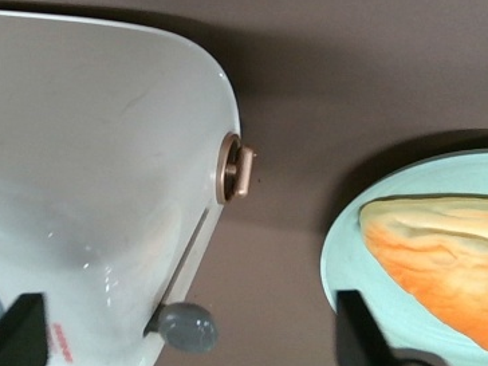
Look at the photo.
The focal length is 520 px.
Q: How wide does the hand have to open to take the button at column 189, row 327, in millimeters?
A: around 25mm
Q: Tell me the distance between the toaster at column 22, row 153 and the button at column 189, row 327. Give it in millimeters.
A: around 91mm
